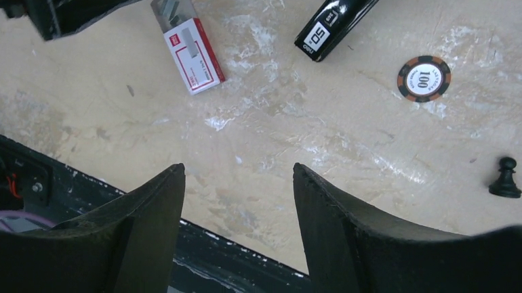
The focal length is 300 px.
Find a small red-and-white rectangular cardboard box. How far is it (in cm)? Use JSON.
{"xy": [171, 5], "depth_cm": 28.6}
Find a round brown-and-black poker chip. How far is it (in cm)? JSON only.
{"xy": [425, 76], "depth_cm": 24.7}
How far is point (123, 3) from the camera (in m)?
0.22
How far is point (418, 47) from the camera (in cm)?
24.5
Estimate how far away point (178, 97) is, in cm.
32.7
